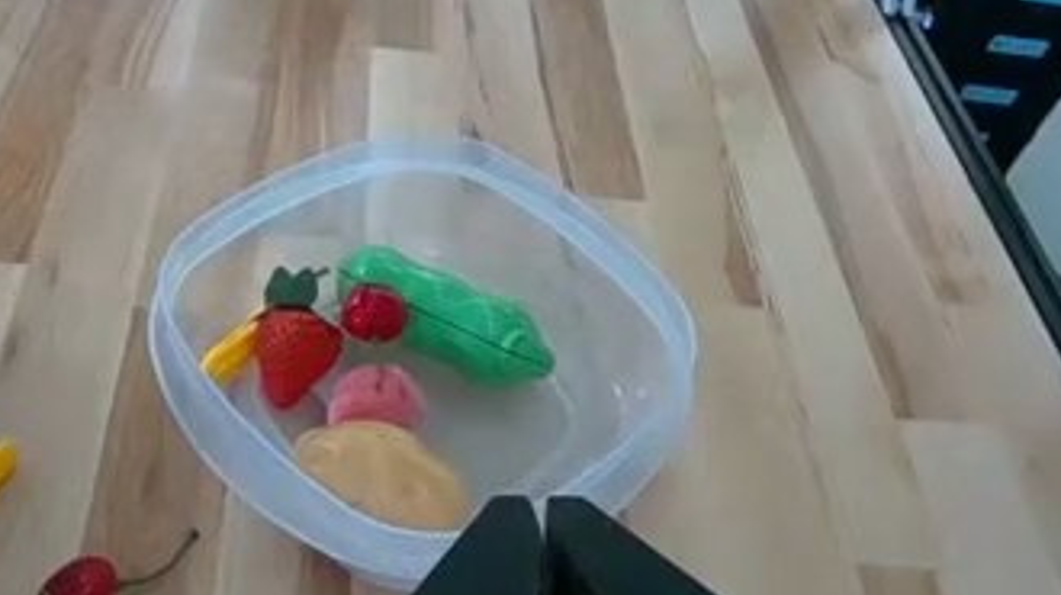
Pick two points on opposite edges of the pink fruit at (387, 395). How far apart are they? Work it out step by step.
True size ≈ 3.0 cm
Edge pixels: (336, 391), (423, 399)
Size in the image = √((423 - 336)² + (399 - 391)²) = 87 px
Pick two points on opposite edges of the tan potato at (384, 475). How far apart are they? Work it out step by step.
True size ≈ 3.0 cm
Edge pixels: (364, 512), (410, 431)
Size in the image = √((410 - 364)² + (512 - 431)²) = 93 px
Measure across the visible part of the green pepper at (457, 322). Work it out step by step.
True size ≈ 8.7 cm
Edge pixels: (341, 264), (551, 369)
Size in the image = √((551 - 341)² + (369 - 264)²) = 235 px
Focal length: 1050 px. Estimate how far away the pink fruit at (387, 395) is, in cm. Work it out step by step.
Distance = focal length · true size / size in the image = 1050 · 3.0 / 87 = 36.2 cm
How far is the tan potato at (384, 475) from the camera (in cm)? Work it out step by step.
Distance = focal length · true size / size in the image = 1050 · 3.0 / 93 = 33.9 cm
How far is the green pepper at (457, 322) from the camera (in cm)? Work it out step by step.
Distance = focal length · true size / size in the image = 1050 · 8.7 / 235 = 38.9 cm
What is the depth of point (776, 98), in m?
0.562
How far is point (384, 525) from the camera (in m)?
0.319
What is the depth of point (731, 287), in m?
0.463
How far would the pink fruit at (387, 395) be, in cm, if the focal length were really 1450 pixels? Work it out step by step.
Distance = focal length · true size / size in the image = 1450 · 3.0 / 87 = 50.0 cm
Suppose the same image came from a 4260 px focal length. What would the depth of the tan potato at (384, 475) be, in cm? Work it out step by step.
Distance = focal length · true size / size in the image = 4260 · 3.0 / 93 = 137.4 cm
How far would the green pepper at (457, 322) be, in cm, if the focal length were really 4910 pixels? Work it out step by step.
Distance = focal length · true size / size in the image = 4910 · 8.7 / 235 = 181.8 cm
